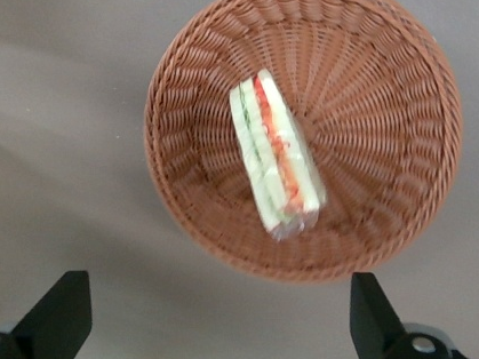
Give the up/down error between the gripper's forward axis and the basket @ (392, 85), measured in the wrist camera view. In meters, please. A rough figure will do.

up 0.06 m

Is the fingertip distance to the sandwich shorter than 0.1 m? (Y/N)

N

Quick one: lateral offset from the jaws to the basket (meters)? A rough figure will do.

right 0.15 m

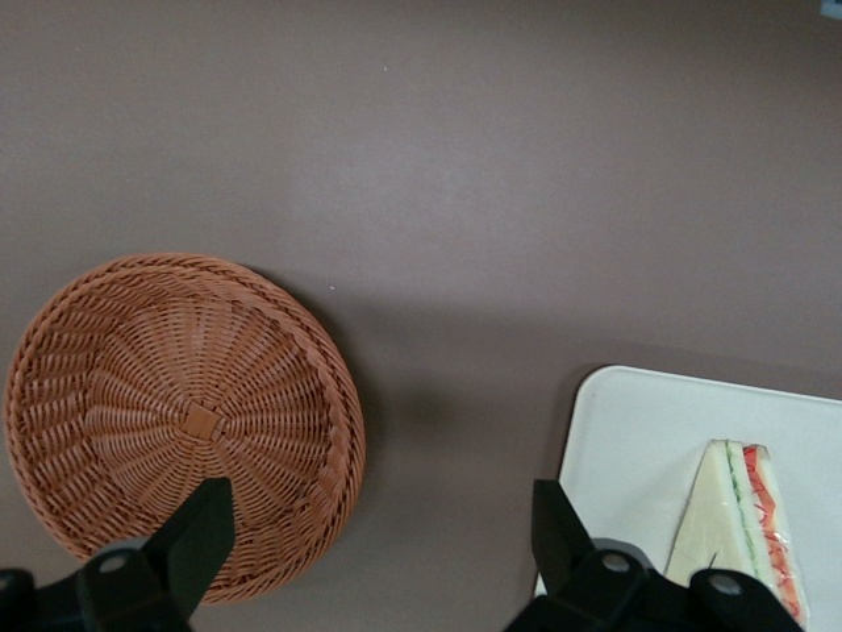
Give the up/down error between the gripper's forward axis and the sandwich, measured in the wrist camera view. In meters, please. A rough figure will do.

down 0.14 m

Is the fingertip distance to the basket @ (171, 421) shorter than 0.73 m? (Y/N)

Y

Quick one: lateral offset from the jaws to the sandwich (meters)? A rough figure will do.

right 0.26 m

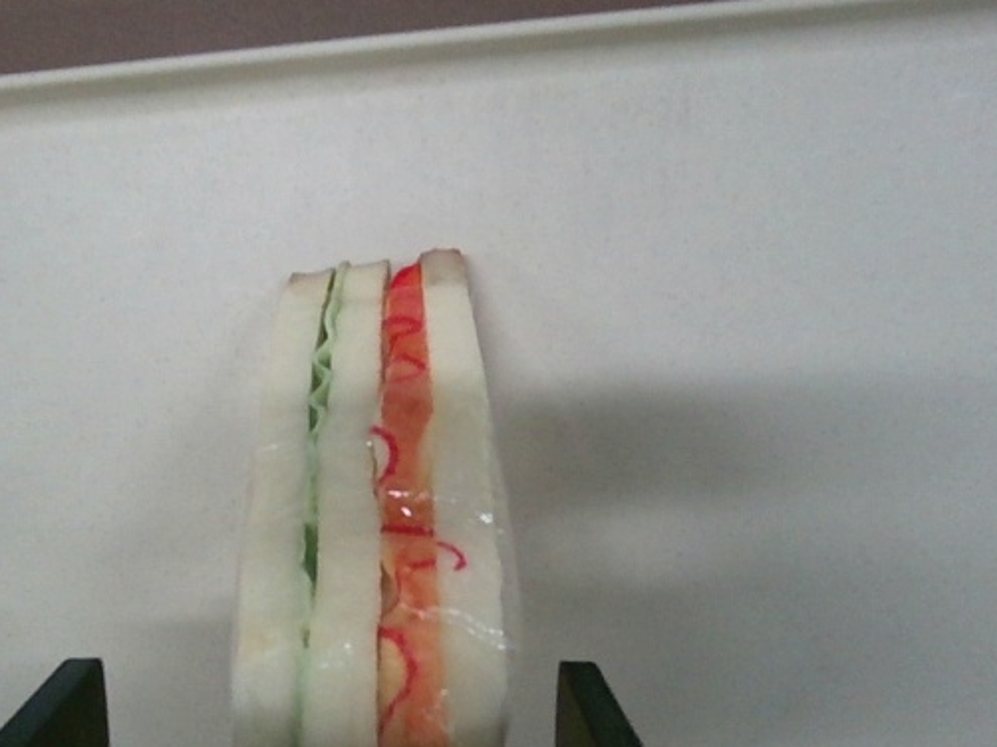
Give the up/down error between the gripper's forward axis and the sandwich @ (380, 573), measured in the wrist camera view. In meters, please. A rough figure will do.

up 0.03 m

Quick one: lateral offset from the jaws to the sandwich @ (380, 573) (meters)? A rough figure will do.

right 0.01 m

